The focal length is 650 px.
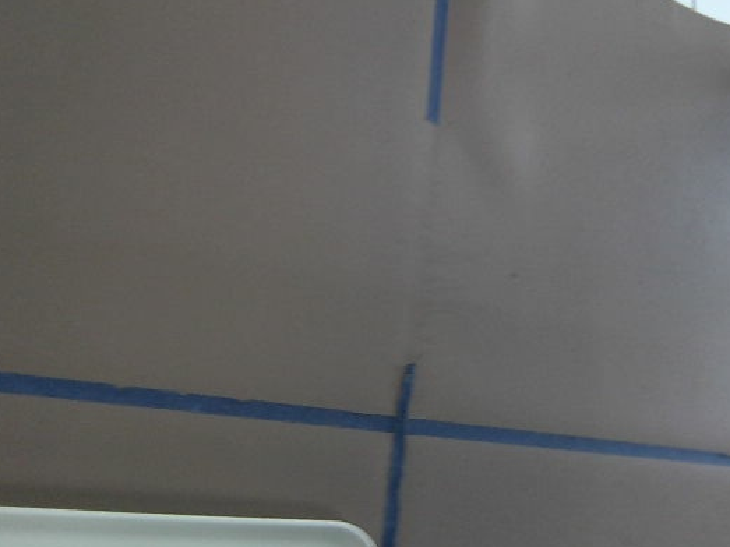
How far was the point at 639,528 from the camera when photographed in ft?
1.52

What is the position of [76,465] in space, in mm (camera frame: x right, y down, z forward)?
(-143, 95, 323)

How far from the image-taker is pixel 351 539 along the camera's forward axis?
0.37m

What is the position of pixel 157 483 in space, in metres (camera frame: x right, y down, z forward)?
(-0.107, 0.108, 0.336)

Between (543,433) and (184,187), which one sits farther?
(543,433)

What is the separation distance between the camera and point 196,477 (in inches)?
13.59

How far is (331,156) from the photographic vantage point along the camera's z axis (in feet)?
1.36

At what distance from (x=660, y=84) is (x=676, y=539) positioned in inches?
14.65

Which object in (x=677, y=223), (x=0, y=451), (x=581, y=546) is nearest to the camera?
(x=0, y=451)

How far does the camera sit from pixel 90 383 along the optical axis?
33.2cm

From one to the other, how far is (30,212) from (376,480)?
242mm

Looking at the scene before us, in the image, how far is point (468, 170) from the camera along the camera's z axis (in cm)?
45.9

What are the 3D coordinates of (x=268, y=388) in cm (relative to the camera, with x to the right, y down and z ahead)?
(-5.5, 6.5, 37.0)

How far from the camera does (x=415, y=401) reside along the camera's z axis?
1.337 ft

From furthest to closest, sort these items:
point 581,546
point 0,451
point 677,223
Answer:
point 677,223
point 581,546
point 0,451

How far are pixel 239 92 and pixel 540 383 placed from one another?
27.8cm

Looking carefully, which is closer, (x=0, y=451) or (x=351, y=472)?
(x=0, y=451)

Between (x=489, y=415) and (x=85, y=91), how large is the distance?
314 millimetres

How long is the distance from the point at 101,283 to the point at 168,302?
3.5cm

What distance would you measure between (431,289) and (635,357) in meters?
0.18

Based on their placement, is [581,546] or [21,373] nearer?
[21,373]

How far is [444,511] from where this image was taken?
0.40 m

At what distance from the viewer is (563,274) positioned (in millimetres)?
477
